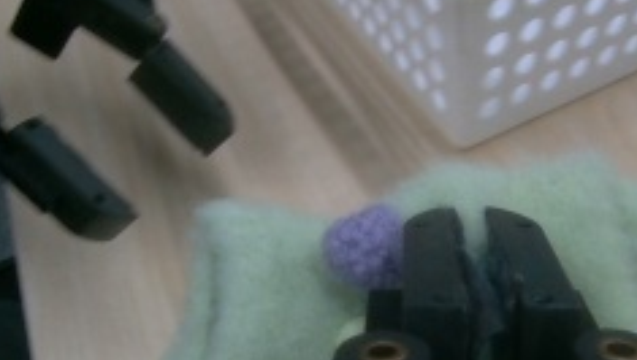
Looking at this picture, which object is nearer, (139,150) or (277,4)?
(139,150)

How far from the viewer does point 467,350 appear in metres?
0.08

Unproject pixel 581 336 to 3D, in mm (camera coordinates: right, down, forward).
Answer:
(33, 20, 68)

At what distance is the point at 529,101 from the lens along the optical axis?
236 millimetres

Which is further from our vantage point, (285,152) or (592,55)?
(285,152)

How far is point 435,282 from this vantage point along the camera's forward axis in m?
0.08

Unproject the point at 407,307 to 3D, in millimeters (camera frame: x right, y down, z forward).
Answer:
(11, 16, 73)

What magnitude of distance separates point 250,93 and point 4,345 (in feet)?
0.67

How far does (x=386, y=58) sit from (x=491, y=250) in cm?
19.1

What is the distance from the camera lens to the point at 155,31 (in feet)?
0.72

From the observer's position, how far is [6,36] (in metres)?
0.35

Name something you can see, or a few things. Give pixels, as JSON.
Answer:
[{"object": "small purple bobble", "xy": [364, 247]}, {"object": "cloth", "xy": [258, 299]}]

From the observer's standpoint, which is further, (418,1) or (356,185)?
(356,185)

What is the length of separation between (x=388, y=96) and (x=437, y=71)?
0.05 meters

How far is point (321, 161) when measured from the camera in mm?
255

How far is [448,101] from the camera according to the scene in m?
0.23

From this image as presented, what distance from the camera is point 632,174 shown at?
0.22 meters

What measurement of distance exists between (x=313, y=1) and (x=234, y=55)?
0.06m
